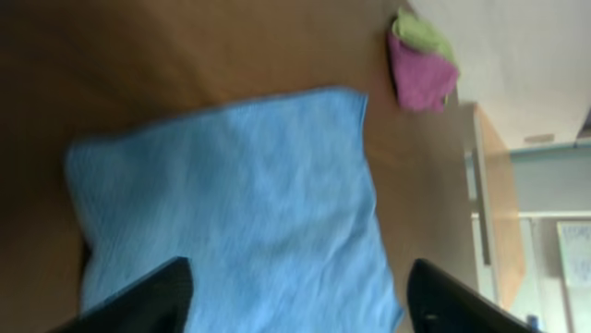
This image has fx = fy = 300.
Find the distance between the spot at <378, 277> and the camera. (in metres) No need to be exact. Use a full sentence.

The spot at <378, 277> has a depth from the camera of 0.36 m.

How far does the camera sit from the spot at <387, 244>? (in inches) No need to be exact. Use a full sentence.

The spot at <387, 244> appears at a camera distance of 16 in.

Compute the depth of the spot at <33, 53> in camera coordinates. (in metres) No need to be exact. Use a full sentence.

The spot at <33, 53> is at a depth of 0.13 m.

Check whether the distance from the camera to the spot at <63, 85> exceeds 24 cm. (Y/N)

N.

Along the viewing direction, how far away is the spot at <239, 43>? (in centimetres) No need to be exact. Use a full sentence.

Along the camera's viewing axis, the spot at <239, 43> is 23 cm out.

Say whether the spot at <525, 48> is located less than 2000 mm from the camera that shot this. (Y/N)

Y.

